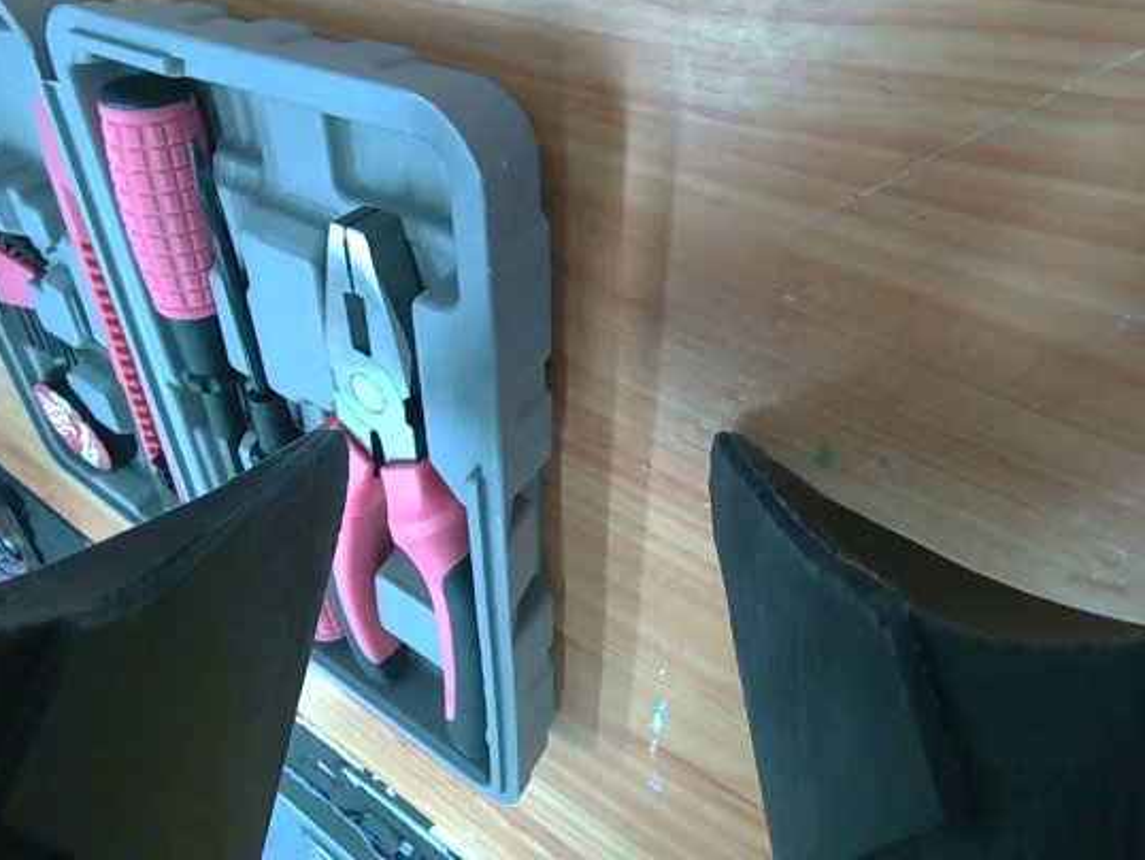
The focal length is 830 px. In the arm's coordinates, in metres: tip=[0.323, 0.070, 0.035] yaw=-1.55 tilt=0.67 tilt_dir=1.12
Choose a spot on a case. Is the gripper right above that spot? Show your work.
Case: at (69, 237)
Spot straight below the gripper: (593, 393)
Error right in the picture ~ -0.175 m
Error up in the picture ~ -0.009 m, after correcting for the viewing angle (in raw pixels, the point is above the landing spot)
Picture right, in the arm's axes = (cos(yaw), sin(yaw)) = (cos(-1.55), sin(-1.55)) = (0.021, -1.000)
Picture up, in the arm's axes = (-sin(yaw), cos(yaw)) = (1.000, 0.021)
Move = error right * picture right + error up * picture up = -0.175 * (0.021, -1.000) + (-0.009) * (1.000, 0.021) = (-0.013, 0.175) m
Goal = tip + move = (0.323, 0.070) + (-0.013, 0.175) = (0.310, 0.245) m
Distance to move = sqrt((-0.013)**2 + 0.175**2) = 0.175 m
Lined up (within 0.02 m)? 0.175 >= 0.02, so no
